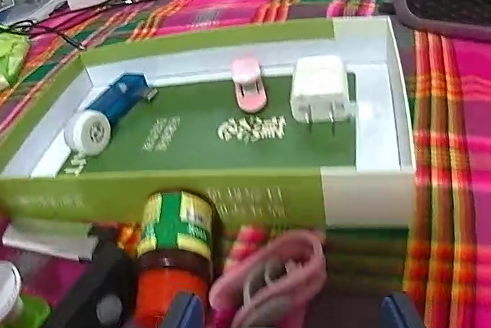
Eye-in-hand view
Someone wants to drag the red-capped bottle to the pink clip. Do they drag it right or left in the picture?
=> Right
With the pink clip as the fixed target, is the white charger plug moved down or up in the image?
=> Down
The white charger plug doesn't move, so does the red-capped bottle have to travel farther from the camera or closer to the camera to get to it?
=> Farther
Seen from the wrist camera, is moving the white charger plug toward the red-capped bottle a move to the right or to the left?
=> Left
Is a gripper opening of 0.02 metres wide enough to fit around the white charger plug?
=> No
